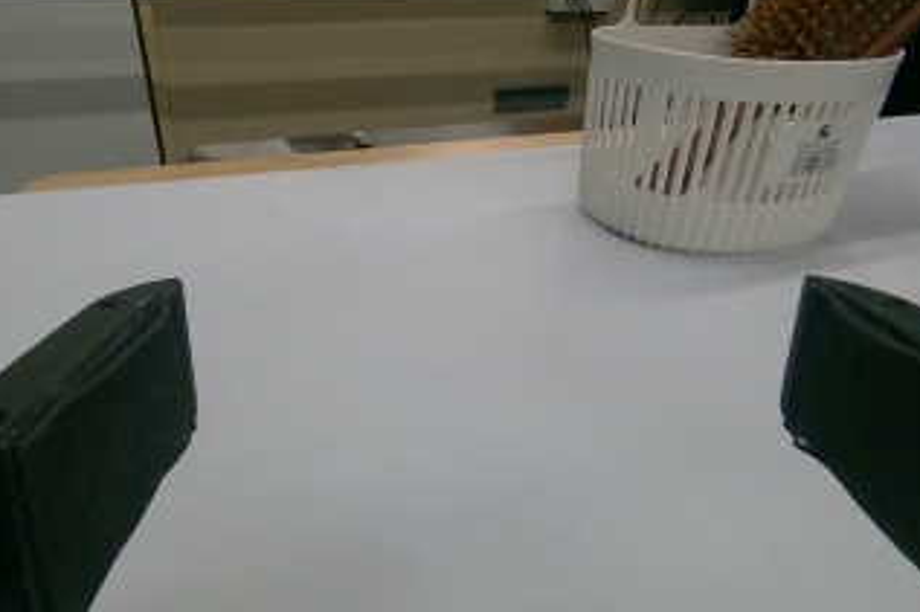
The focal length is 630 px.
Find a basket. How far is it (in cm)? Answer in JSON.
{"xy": [724, 134], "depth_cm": 29.7}
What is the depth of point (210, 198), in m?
0.391
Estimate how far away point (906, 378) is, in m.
0.073
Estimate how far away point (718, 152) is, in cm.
30.1
